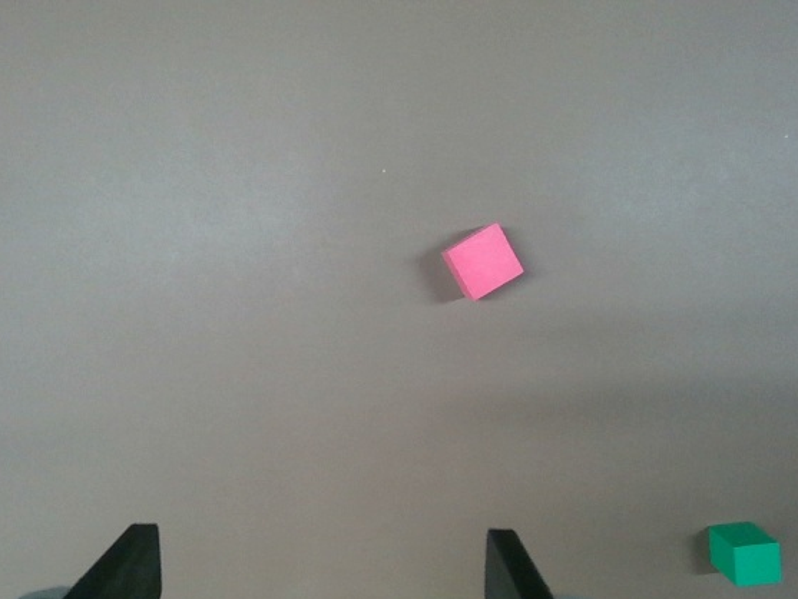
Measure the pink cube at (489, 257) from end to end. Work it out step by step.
True size ≈ 6.4 cm
Opposite edges: (455, 277), (510, 246)
Size in the image = √((510 − 455)² + (277 − 246)²) = 63 px
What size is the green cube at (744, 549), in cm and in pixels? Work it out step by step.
True size ≈ 7.2 cm
Opposite edges: (743, 522), (747, 585)
Size in the image = √((747 − 743)² + (585 − 522)²) = 63 px
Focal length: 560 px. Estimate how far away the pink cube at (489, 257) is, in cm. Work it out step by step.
Distance = focal length × true size ÷ size in the image = 560 × 6.4 ÷ 63 = 56.9 cm
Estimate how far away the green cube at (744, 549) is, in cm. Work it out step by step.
Distance = focal length × true size ÷ size in the image = 560 × 7.2 ÷ 63 = 64.0 cm
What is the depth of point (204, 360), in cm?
66.4
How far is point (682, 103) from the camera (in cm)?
59.3
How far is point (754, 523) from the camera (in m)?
0.663
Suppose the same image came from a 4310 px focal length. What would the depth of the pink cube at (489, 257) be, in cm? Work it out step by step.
Distance = focal length × true size ÷ size in the image = 4310 × 6.4 ÷ 63 = 437.8 cm
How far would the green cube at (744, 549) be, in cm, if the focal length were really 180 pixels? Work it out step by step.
Distance = focal length × true size ÷ size in the image = 180 × 7.2 ÷ 63 = 20.6 cm
